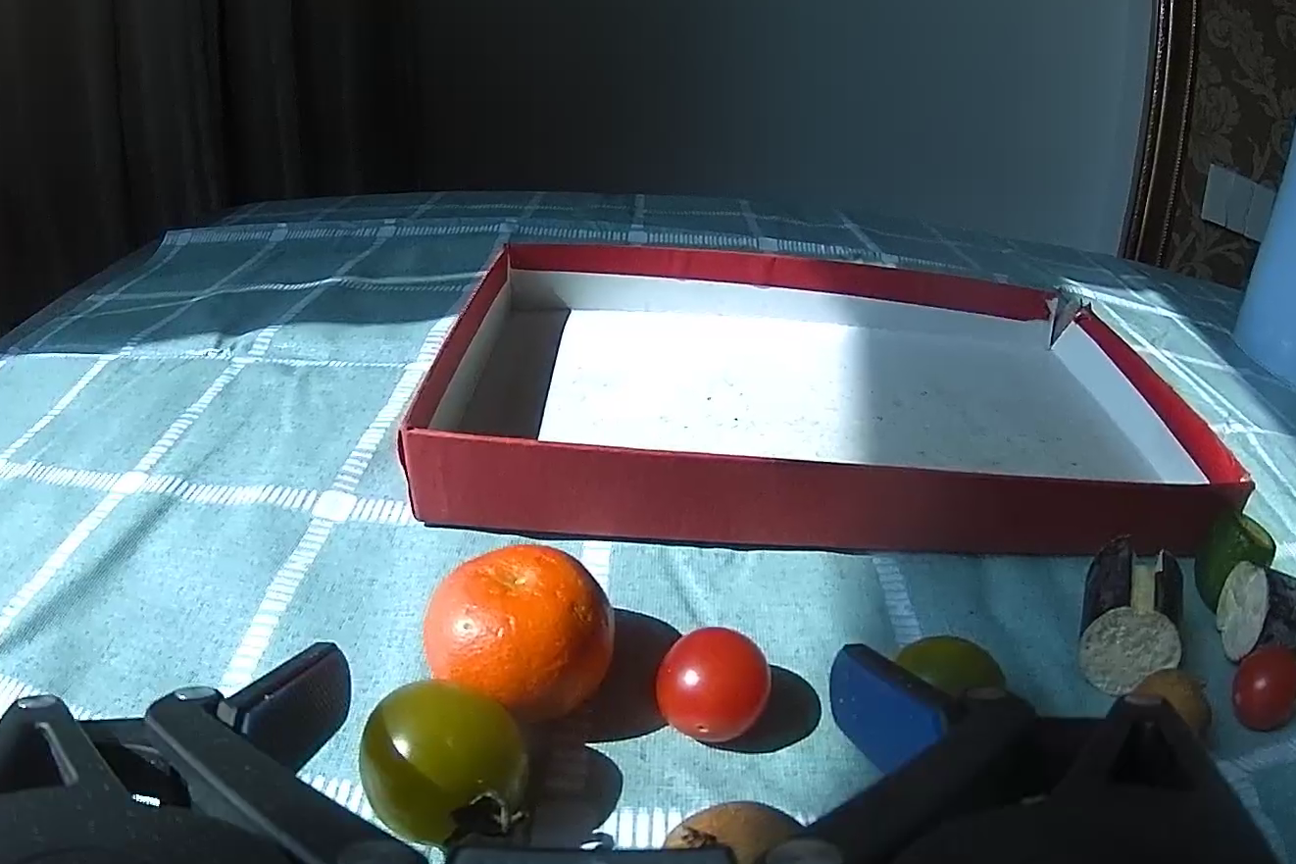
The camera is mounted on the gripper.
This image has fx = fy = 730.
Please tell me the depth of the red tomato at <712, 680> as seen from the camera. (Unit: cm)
15.4 centimeters
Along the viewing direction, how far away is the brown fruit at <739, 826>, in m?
0.116 meters
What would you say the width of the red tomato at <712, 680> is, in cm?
2.5 centimeters
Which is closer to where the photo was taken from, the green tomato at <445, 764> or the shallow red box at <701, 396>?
the green tomato
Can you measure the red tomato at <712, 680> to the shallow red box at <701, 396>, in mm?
163 millimeters
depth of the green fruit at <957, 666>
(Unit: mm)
143 millimeters
